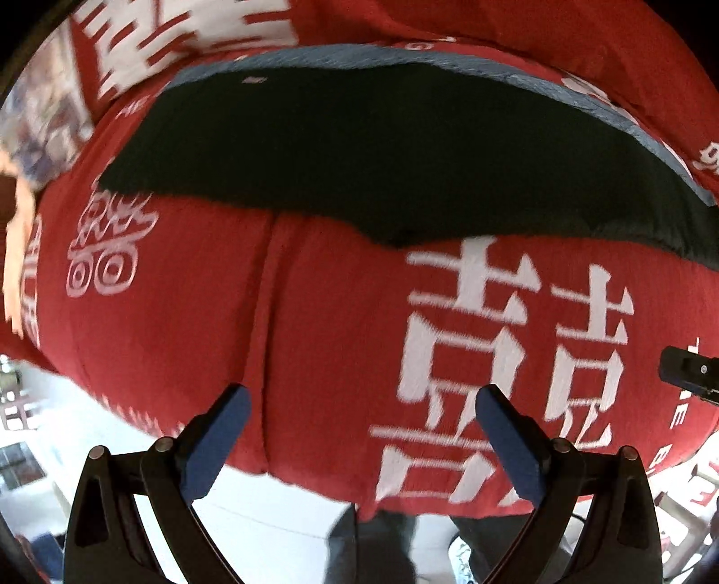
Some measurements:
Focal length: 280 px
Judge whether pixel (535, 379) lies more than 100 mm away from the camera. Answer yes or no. Yes
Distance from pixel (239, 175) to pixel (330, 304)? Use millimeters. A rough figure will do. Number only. 120
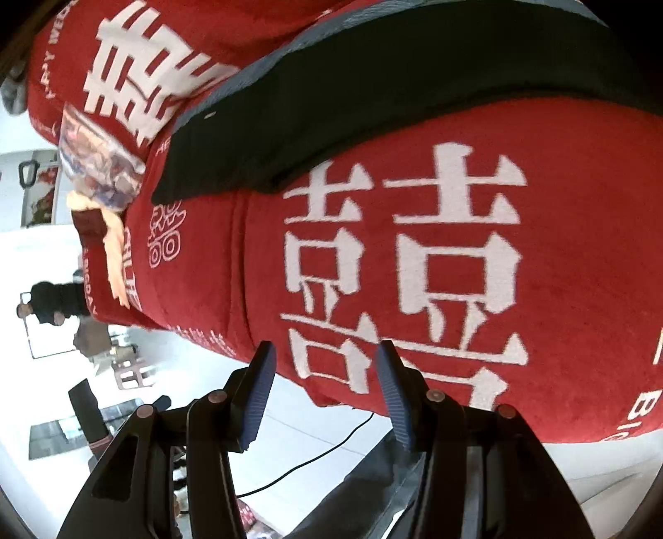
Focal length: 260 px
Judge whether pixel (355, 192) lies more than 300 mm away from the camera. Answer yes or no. No
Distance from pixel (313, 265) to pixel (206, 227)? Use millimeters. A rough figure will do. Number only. 207
